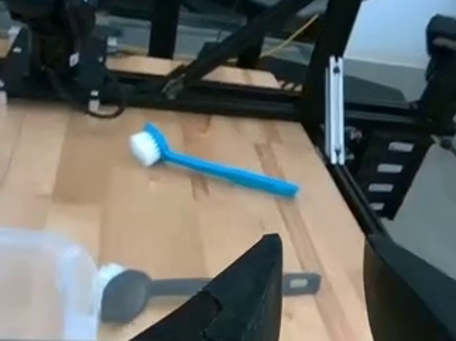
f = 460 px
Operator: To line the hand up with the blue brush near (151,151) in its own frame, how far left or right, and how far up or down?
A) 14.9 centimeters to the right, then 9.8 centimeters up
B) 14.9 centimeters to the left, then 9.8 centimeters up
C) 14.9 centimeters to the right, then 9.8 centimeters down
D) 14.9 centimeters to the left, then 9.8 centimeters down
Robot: D
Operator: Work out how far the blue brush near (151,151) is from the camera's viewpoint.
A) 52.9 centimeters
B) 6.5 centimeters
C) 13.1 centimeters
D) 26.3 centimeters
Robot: A
